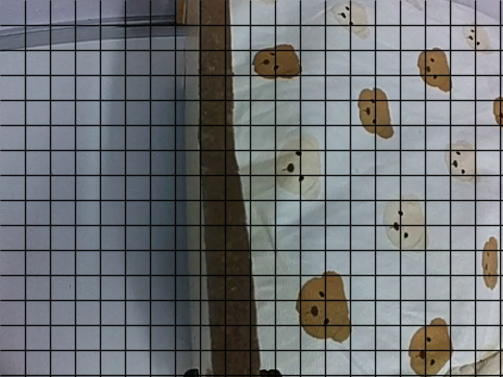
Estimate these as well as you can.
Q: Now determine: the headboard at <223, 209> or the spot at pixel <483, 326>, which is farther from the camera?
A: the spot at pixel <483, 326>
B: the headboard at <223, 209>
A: A
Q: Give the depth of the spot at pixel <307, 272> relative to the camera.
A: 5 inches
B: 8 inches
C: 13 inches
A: B
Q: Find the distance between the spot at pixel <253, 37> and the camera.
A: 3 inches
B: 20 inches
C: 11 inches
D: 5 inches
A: C
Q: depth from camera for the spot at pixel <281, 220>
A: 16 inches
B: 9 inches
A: B
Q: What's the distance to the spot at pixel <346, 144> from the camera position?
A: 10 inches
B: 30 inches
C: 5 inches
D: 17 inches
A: A
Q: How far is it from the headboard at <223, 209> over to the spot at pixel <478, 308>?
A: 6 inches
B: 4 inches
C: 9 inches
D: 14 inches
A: C
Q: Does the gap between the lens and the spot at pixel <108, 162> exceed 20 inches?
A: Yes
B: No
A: B
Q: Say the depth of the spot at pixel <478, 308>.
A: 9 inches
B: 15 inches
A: A
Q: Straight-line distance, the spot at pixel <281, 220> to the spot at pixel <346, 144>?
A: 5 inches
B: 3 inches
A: B
